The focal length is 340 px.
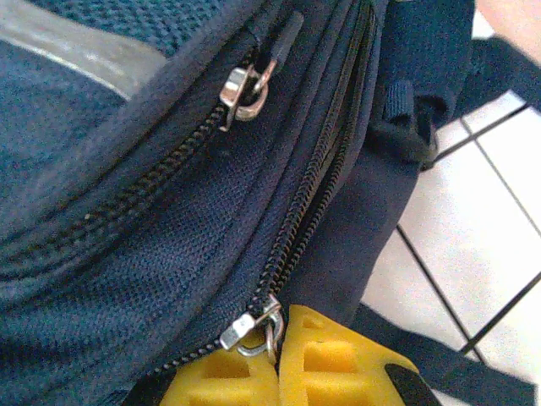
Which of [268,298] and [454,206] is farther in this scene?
[454,206]

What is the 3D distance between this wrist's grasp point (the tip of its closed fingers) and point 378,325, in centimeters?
10.2

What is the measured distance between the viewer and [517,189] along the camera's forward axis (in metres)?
0.236

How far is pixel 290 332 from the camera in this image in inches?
2.98

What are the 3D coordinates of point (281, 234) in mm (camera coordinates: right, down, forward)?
(3, 7, 78)

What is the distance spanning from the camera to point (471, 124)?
0.797ft

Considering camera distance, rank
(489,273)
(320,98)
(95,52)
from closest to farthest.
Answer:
(95,52) → (320,98) → (489,273)

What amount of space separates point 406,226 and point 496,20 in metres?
0.224

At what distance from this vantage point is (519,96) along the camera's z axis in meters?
0.267

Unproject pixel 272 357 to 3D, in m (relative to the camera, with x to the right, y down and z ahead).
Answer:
(0.000, 0.030, 0.066)

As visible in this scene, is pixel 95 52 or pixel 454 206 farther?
pixel 454 206

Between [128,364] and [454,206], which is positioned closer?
[128,364]

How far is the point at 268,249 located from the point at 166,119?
1.38 inches

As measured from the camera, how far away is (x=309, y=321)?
0.083 metres

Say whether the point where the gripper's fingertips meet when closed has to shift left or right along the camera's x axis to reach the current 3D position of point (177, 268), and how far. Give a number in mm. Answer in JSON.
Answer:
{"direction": "left", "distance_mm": 21}

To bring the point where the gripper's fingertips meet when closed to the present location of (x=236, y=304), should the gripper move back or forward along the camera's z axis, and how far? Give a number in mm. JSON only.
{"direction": "back", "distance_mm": 22}

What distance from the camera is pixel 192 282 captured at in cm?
6.9

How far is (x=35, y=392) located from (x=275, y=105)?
7.8cm

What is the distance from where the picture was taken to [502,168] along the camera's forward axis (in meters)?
0.238

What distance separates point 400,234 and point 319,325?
136 millimetres

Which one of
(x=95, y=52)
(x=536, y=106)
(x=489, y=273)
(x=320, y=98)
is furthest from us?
(x=536, y=106)

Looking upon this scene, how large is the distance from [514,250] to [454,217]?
0.160 feet

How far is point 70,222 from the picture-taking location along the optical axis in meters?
0.059

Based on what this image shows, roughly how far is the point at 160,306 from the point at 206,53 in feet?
0.165

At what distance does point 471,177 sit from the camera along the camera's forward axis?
22.7 cm

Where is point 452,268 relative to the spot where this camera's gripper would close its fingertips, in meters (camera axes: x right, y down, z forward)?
(0.108, 0.003, 0.107)

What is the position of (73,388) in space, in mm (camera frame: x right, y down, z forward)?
(-38, 35, 63)
